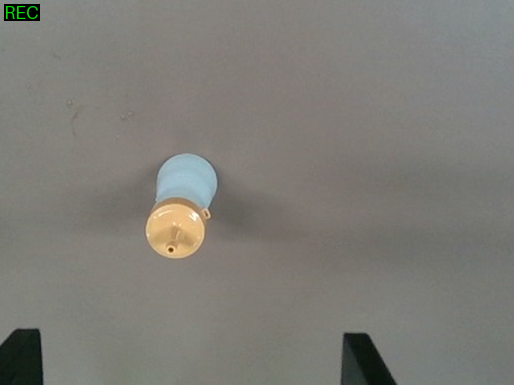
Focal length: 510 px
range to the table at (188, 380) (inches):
27.6
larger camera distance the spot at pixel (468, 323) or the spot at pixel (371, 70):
spot at pixel (468, 323)
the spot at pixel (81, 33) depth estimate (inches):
21.7
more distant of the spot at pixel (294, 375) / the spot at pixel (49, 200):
spot at pixel (294, 375)
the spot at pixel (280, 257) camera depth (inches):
25.6
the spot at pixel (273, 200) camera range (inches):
24.7
